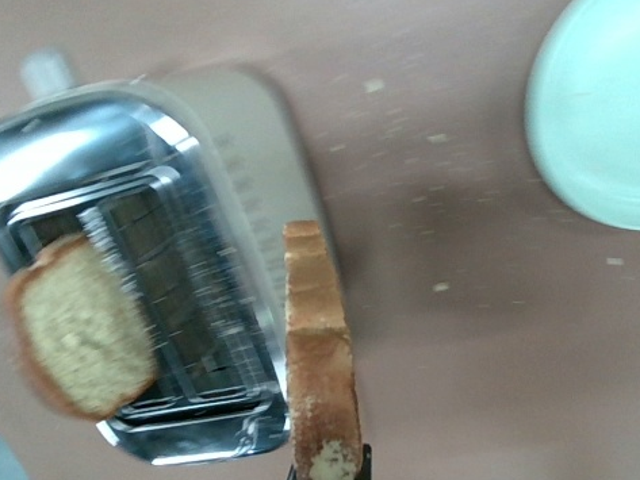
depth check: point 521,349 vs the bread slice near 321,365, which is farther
point 521,349
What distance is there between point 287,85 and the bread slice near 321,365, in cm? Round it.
roughly 35 centimeters
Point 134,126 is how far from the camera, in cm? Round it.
roughly 27 centimeters
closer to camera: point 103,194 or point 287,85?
point 103,194
